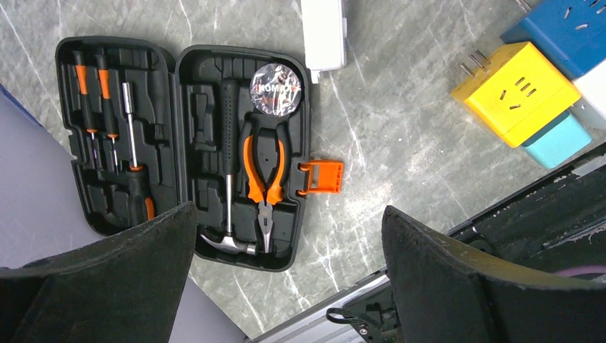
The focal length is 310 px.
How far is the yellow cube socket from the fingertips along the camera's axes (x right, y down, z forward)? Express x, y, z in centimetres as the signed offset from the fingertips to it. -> [17.2, -8.1, 8.7]
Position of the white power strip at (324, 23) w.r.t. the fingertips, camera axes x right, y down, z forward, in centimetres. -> [2.3, -13.0, 8.2]
